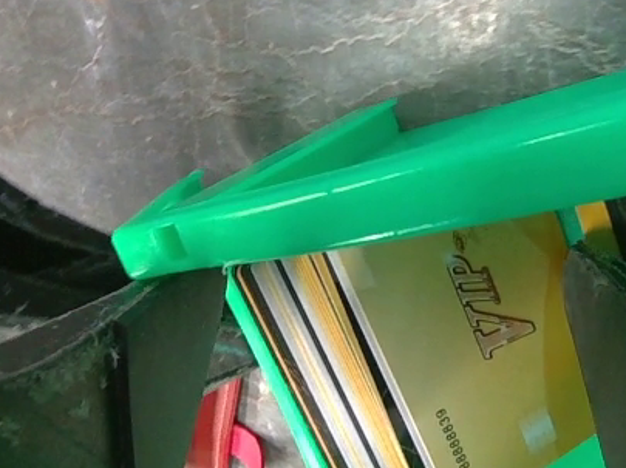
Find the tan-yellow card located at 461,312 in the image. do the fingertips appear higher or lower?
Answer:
The fingertips are higher in the image.
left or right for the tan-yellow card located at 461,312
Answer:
For the tan-yellow card located at 461,312, it's right.
